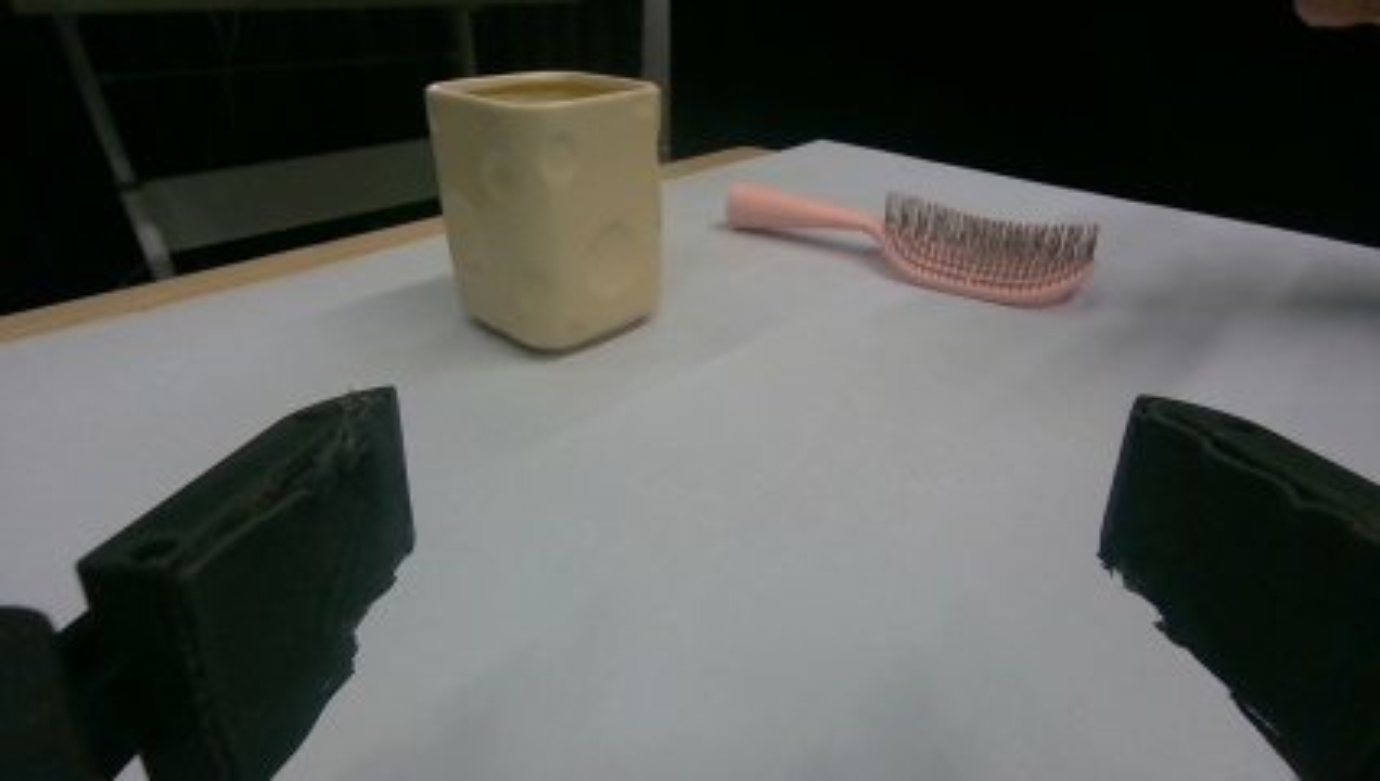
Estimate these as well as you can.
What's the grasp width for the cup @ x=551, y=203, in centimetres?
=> 9.8 centimetres
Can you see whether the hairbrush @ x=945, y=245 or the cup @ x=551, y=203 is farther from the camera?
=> The hairbrush is deeper.
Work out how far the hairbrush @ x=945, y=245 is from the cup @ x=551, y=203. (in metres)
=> Approximately 0.245 metres.
